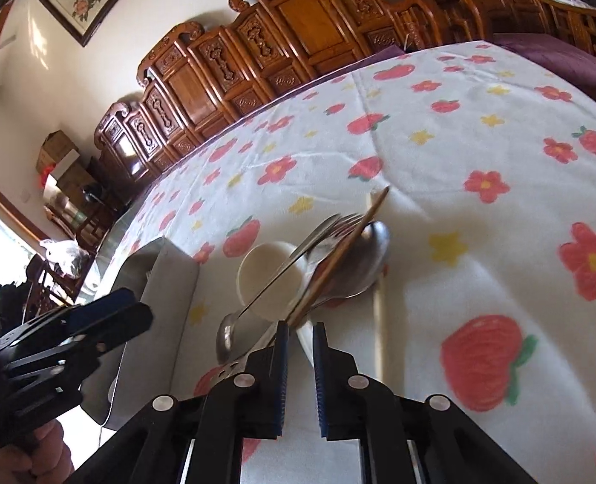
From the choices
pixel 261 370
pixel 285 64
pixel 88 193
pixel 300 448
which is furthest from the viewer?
pixel 88 193

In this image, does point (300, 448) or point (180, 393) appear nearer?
point (300, 448)

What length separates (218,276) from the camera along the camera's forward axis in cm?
25.1

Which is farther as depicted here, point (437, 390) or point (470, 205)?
point (470, 205)

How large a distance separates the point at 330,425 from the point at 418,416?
2.7 centimetres

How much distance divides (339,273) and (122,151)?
1960 mm

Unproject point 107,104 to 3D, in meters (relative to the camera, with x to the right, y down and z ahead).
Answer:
(-1.281, -0.977, 1.248)

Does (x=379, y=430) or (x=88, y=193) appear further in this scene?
(x=88, y=193)

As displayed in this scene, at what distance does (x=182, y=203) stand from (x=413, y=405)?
488mm

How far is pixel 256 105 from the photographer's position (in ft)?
3.796

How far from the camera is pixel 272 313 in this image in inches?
6.44

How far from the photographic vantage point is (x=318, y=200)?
239 mm

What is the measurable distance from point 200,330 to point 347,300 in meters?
0.138

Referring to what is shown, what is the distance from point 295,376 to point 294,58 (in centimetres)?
122.1

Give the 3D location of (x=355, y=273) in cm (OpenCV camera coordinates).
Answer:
(3.3, 1.8, 14.8)

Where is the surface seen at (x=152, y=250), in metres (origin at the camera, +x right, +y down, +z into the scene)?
(-0.178, 0.007, 0.286)

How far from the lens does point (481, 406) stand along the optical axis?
0.268 feet

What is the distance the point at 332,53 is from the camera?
3.012 ft

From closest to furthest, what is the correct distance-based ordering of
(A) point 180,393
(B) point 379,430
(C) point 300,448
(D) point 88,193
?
(B) point 379,430 < (C) point 300,448 < (A) point 180,393 < (D) point 88,193

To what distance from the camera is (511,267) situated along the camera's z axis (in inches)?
4.42

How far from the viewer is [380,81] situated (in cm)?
36.1

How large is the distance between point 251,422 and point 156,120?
5.542 feet

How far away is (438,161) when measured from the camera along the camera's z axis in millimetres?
191
